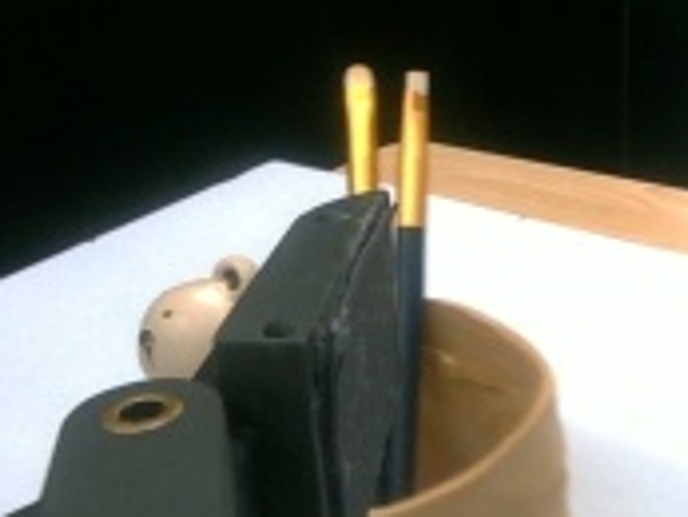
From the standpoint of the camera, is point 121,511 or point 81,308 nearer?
point 121,511

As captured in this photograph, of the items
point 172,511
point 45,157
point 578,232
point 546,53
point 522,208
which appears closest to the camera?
point 172,511

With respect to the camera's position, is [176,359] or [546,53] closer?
[176,359]

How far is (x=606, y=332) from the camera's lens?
31.4 centimetres

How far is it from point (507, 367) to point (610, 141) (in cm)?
128.5

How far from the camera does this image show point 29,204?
112.4 centimetres

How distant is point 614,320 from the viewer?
1.050ft

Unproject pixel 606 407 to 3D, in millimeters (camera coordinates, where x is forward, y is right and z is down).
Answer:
(275, 87, 50)

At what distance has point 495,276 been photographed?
37.3cm

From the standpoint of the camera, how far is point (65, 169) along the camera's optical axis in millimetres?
1141

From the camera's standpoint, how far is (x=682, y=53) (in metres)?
1.318

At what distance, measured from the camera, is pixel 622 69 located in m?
1.316

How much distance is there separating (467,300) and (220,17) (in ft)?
3.169

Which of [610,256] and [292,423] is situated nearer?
[292,423]

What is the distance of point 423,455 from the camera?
214 mm

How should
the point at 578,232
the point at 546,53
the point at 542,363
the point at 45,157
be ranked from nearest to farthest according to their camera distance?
the point at 542,363 < the point at 578,232 < the point at 45,157 < the point at 546,53

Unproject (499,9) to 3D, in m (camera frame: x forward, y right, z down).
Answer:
(1.431, 0.260, -0.414)

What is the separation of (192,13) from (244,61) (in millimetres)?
103

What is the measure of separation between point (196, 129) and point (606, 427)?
1.041 meters

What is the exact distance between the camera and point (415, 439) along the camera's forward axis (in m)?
0.199

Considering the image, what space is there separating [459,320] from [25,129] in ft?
3.244

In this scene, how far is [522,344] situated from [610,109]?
1.270 metres

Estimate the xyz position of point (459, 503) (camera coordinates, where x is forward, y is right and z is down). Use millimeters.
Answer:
(150, 20, 43)
